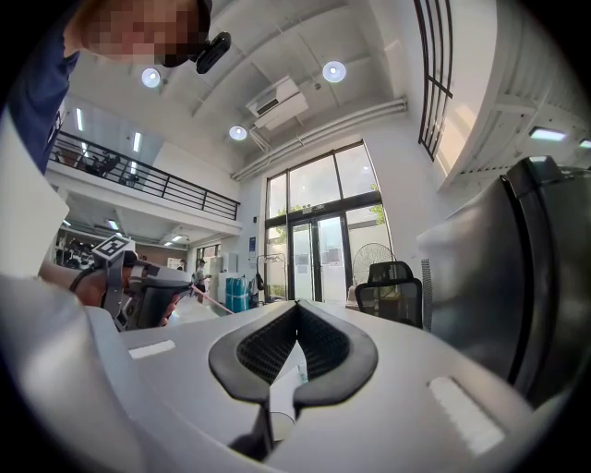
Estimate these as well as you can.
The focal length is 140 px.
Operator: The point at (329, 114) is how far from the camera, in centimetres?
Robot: That's 352.9cm.
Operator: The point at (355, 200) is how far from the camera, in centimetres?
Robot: That's 313.6cm.
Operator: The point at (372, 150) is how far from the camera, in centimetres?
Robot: That's 287.0cm.
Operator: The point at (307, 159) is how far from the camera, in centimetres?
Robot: That's 414.7cm.
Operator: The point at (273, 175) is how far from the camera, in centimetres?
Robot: That's 479.5cm.
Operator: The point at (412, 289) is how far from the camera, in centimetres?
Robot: That's 80.3cm.
